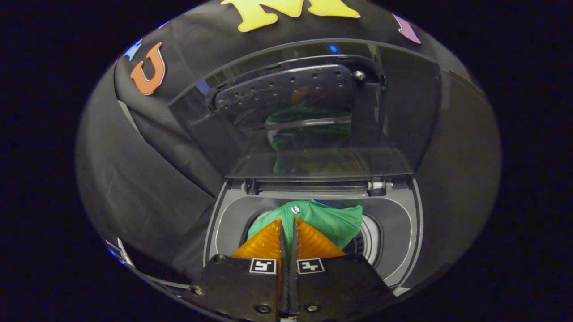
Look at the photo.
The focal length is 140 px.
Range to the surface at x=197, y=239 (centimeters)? roughly 86.1 cm
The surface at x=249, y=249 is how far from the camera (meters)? roughly 0.081 m
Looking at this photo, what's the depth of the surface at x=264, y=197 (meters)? roughly 0.270 m
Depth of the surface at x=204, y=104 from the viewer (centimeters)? roughly 15.5 cm
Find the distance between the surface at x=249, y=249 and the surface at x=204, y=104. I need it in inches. roughly 7.8 in
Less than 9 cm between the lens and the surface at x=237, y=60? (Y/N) N
